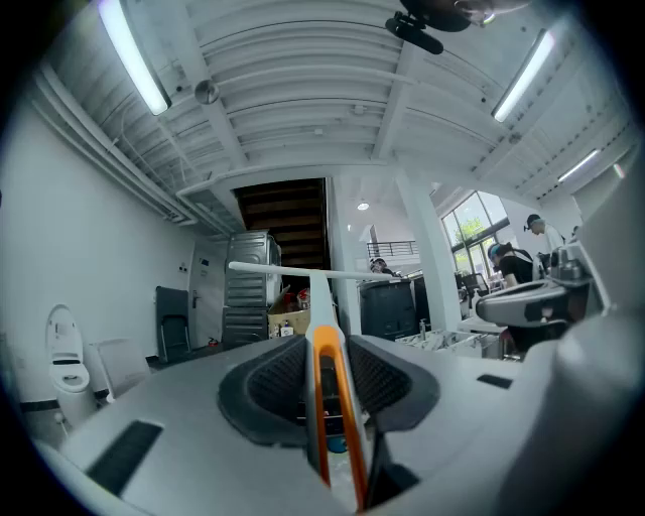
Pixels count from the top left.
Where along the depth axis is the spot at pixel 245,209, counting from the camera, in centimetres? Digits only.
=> 219.5
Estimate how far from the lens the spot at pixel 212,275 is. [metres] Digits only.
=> 3.030
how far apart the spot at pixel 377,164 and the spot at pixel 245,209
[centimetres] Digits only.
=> 201.6
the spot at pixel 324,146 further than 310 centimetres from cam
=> no
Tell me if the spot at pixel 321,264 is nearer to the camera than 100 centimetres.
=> no
